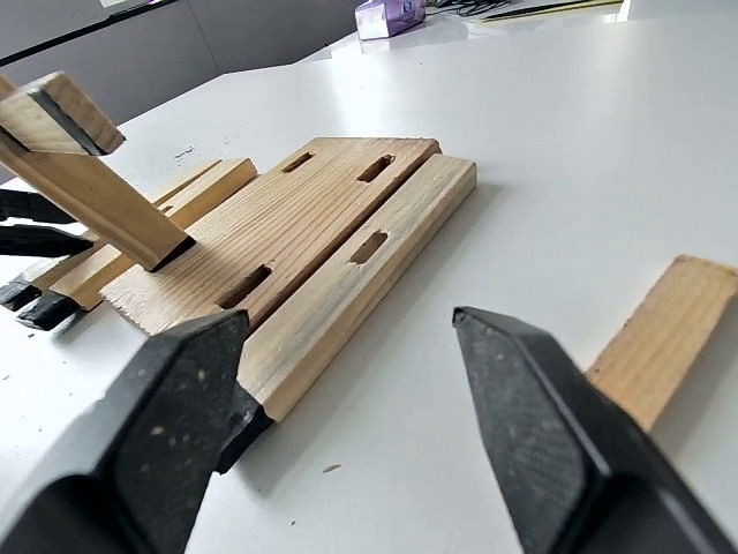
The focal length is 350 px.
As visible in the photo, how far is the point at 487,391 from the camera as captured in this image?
0.269ft

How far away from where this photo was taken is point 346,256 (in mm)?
186

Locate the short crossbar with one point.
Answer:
(663, 339)

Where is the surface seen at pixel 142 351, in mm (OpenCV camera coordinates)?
(-44, 11, 69)

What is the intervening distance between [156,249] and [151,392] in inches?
7.69

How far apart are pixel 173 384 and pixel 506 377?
0.07 m

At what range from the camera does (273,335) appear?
0.16 meters

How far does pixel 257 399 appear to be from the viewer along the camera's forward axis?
0.14 metres

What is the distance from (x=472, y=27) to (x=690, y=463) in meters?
0.70

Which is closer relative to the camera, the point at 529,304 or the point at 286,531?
the point at 286,531

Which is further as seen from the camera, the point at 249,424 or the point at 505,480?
the point at 249,424

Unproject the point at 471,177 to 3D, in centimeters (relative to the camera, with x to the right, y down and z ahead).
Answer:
(6.9, -7.7, 22.7)

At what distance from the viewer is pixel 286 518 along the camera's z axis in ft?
0.40

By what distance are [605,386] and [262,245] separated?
185mm

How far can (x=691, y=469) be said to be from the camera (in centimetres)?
10.3

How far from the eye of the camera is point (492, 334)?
3.07 inches

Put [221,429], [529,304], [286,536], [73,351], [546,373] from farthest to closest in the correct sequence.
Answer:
[73,351] → [529,304] → [286,536] → [221,429] → [546,373]

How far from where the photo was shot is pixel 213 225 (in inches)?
9.89
